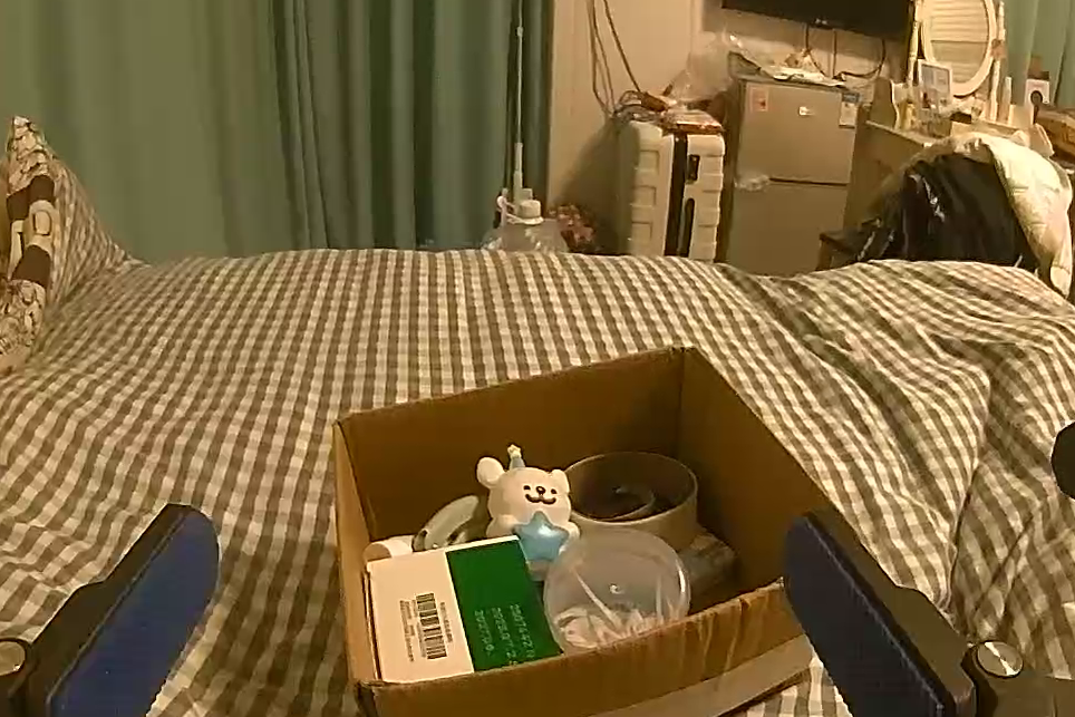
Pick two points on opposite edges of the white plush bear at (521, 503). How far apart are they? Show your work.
True size: about 4.4 cm
Endpoints: (488, 511), (569, 493)
Size in the image = sqrt((569 - 488)^2 + (511 - 493)^2) = 83 px
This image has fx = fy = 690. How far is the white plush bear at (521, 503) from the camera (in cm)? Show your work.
Distance from the camera = focal length * true size / size in the image = 690 * 4.4 / 83 = 36.6 cm
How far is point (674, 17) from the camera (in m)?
2.093
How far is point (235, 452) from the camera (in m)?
0.478
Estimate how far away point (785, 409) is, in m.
0.542
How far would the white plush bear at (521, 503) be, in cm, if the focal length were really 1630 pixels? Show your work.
Distance from the camera = focal length * true size / size in the image = 1630 * 4.4 / 83 = 86.4 cm
